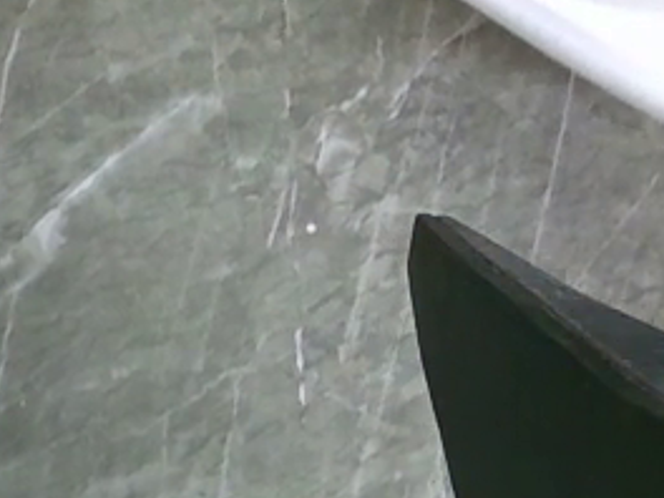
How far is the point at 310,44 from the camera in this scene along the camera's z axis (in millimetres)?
422

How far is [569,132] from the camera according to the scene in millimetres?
532

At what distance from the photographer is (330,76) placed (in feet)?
1.412

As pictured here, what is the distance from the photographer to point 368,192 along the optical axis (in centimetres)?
44.7

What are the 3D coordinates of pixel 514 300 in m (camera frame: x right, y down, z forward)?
(0.019, 0.005, 0.111)

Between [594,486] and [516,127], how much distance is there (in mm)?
427

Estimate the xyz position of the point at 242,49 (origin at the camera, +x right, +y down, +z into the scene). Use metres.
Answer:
(-0.037, -0.082, 0.400)

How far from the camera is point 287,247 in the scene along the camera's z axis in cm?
42.0

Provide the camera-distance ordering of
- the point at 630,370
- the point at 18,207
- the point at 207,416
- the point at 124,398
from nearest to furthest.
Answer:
the point at 630,370, the point at 18,207, the point at 124,398, the point at 207,416

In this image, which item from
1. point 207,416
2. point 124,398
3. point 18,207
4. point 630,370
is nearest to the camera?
point 630,370

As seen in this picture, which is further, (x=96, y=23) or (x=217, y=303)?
(x=217, y=303)

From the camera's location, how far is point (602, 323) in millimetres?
107

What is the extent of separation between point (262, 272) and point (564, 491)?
1.041ft

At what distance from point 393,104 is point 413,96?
1.3 centimetres

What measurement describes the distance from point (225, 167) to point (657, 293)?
29.2 cm

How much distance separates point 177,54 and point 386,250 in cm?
13.6

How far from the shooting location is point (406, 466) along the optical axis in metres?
0.469

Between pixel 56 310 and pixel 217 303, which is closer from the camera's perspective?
pixel 56 310

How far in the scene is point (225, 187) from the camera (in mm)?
399

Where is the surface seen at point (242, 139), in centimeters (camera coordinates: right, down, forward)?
(-3.7, -4.5, 40.3)

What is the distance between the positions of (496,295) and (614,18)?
0.248 m

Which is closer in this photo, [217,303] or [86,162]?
[86,162]

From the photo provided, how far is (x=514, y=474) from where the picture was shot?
0.112 m
